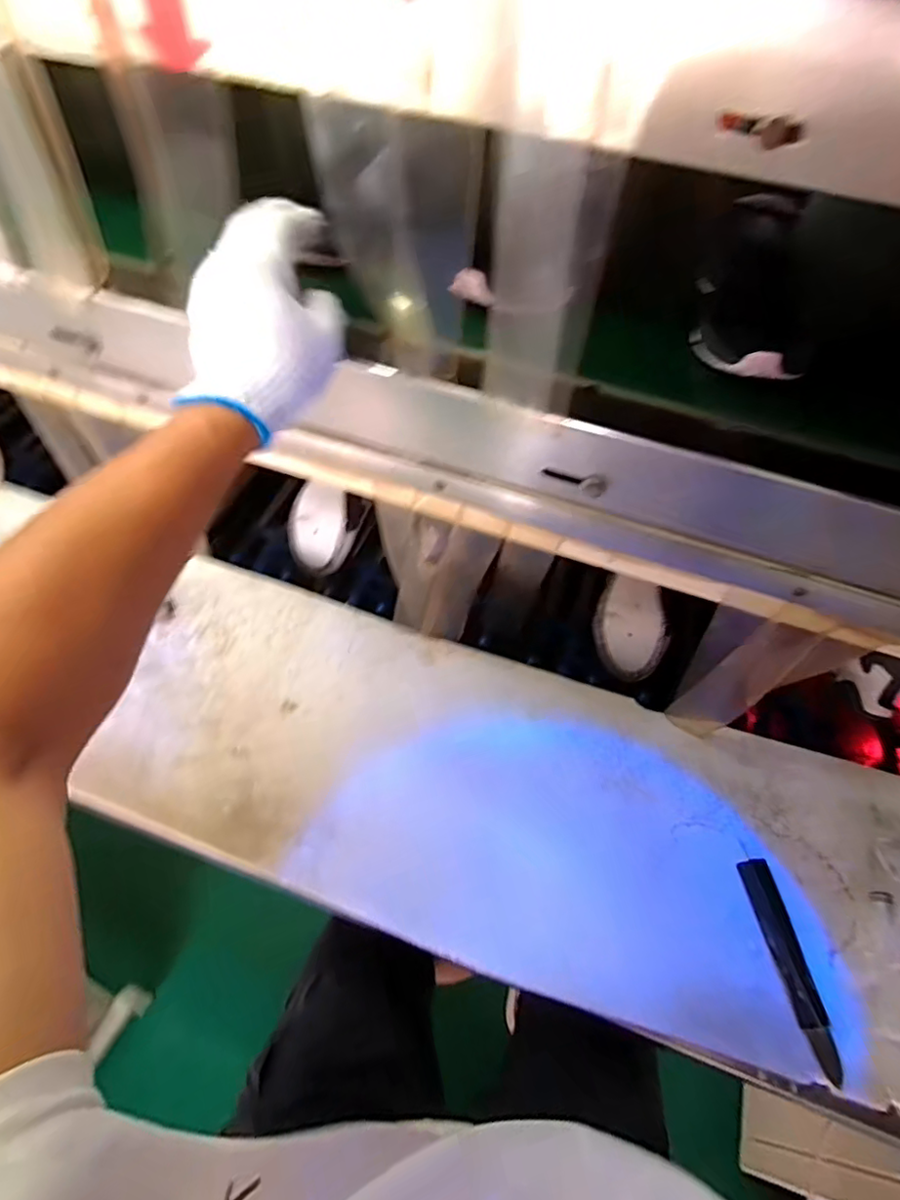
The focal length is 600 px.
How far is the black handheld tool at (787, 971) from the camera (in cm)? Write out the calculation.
Edge pixels: (749, 860), (841, 1088)
Physical size across the line of sight ≈ 21.2 cm
Size in pixels = √((841 − 749)² + (1088 − 860)²) = 246 px
Distance = focal length × physical size / size in pixels = 600 × 21.2 / 246 = 51.7 cm
